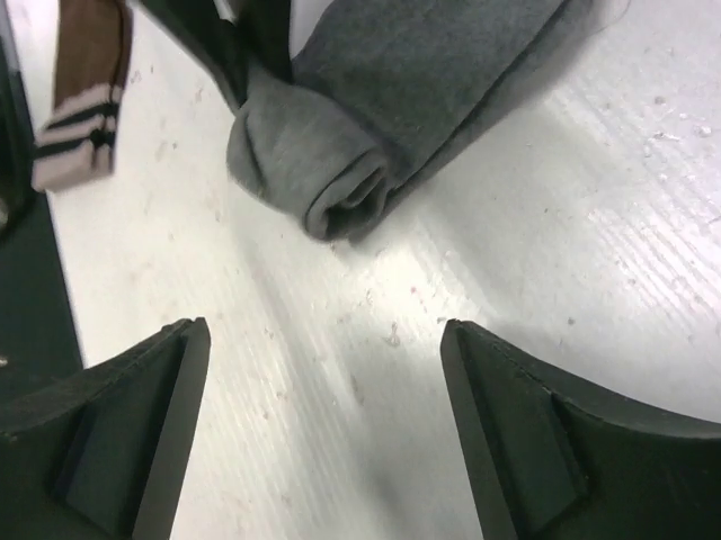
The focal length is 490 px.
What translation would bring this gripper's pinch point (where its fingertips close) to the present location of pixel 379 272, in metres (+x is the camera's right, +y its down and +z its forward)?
(0.018, -0.017, 0.036)

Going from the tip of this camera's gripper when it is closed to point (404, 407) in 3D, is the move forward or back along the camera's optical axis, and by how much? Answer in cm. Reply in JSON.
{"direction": "forward", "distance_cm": 2.3}

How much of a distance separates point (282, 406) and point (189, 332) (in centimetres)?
8.3

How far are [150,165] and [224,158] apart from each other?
0.195ft

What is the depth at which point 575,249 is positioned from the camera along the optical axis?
0.501 feet

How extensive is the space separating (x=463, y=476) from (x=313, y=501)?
61 millimetres

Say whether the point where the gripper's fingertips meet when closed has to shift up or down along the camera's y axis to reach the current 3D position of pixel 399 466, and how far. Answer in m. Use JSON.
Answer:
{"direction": "down", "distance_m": 0.050}

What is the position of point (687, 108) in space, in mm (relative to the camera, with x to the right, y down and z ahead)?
(93, -46, 143)

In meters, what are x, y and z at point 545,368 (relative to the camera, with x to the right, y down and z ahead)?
(0.038, 0.020, 0.102)

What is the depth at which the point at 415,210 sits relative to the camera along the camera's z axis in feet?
0.595

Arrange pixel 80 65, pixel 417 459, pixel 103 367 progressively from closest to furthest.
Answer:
pixel 103 367 < pixel 417 459 < pixel 80 65

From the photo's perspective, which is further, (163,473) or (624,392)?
(624,392)

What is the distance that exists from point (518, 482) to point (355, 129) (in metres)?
0.125

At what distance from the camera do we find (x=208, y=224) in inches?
9.31

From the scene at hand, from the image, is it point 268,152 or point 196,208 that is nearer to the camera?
point 268,152

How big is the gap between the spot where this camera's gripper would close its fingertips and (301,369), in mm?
54

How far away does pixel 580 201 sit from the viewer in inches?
6.05

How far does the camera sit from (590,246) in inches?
5.92

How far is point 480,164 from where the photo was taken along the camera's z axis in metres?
0.172

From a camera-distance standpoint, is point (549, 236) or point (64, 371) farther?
point (64, 371)

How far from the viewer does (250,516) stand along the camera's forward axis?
0.198 meters

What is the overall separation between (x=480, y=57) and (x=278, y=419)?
156 mm

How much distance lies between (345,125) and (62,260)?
22.8 centimetres

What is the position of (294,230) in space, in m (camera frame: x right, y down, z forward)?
(-0.028, -0.017, 0.209)

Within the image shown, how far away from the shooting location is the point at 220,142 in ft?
0.793

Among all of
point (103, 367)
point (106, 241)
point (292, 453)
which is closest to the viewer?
point (103, 367)

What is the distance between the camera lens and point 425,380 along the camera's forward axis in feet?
0.558
